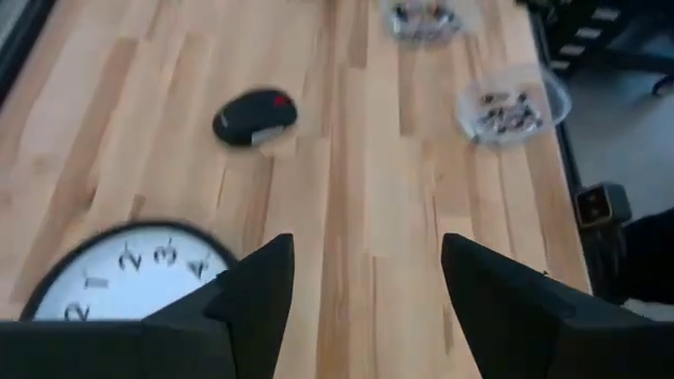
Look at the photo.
For the point at (56, 136) versus the point at (641, 170), closer to the camera is the point at (56, 136).
The estimated depth of the point at (141, 136) from the camera is 16.9 in.
The direct distance between the point at (141, 136) and the point at (56, 136) works out to 3.9 in.
From the viewpoint of this photo, the point at (421, 341) is 14.3 in away.
Measured from the camera, the point at (633, 358) is 1.8 in away.
The distance from the camera to the point at (546, 283) is 2.8 in.
The camera depth at the point at (528, 335) is 2.6 in.
